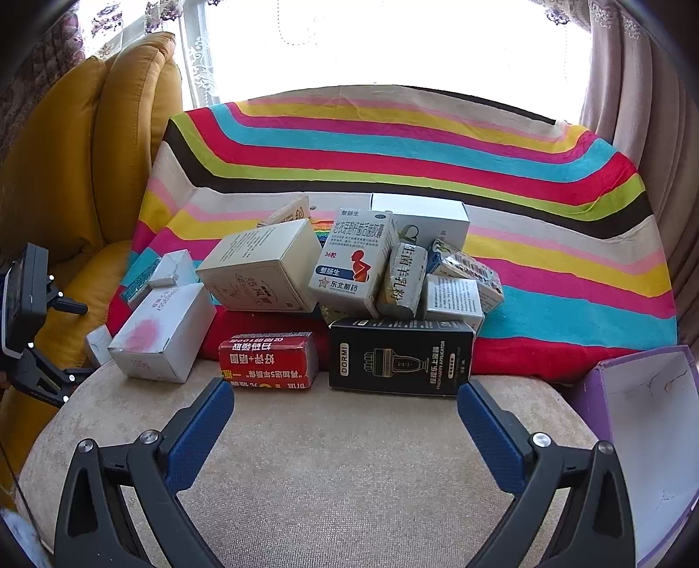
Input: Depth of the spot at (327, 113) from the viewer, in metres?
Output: 0.487 m
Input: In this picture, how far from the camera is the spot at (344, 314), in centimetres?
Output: 19.0 cm
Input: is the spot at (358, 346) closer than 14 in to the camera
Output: yes
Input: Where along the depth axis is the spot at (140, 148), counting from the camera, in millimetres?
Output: 292 mm
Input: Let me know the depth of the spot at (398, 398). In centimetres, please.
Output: 14.7 cm
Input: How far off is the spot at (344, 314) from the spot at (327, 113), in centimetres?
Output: 52.0 cm
